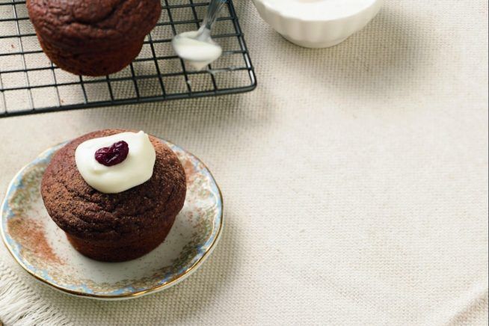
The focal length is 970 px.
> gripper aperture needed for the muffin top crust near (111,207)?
7.3 centimeters.
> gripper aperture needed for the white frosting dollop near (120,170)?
4.0 centimeters.
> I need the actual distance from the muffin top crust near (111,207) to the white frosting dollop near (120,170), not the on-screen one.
2.0 centimeters.
